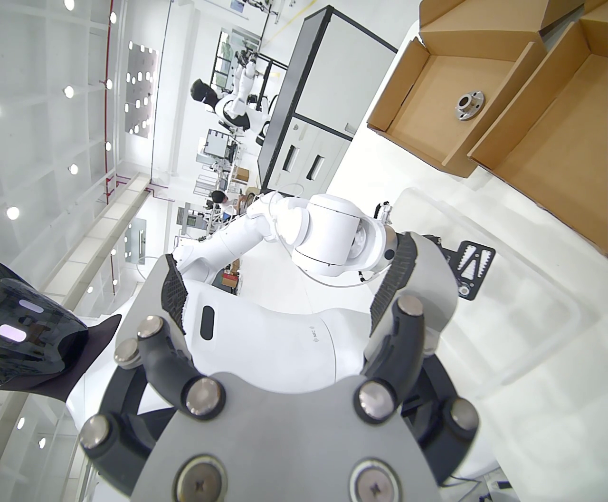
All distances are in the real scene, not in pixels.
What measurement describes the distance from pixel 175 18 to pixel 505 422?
5499 millimetres

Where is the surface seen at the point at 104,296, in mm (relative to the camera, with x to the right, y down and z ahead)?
(-3878, 1096, 4682)

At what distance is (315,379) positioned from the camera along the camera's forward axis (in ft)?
1.394

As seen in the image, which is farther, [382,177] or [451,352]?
[382,177]

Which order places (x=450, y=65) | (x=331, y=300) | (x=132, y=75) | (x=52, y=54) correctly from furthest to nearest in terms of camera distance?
(x=132, y=75)
(x=52, y=54)
(x=331, y=300)
(x=450, y=65)

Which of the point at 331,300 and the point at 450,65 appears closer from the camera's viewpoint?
the point at 450,65

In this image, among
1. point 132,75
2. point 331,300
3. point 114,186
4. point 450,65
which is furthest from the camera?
point 114,186

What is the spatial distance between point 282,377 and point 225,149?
13.227 ft

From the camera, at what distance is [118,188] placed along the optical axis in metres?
4.827

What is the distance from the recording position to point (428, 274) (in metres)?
0.078

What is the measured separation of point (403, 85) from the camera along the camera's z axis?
1.825ft

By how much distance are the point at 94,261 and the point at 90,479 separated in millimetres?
3617

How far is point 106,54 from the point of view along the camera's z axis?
3526mm

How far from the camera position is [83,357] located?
37.1 centimetres

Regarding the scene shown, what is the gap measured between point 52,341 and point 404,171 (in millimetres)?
763

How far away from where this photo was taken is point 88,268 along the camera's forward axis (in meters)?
3.897

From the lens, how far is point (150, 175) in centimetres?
483.7

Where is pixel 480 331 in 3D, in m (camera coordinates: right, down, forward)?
(0.297, 0.136, 0.332)

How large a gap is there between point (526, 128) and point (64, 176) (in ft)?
17.440

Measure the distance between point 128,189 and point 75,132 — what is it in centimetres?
145.6

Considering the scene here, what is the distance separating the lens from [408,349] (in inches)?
2.47

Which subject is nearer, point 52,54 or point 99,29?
point 52,54

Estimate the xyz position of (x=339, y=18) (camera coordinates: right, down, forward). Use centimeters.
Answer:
(18.0, -80.6, 75.5)
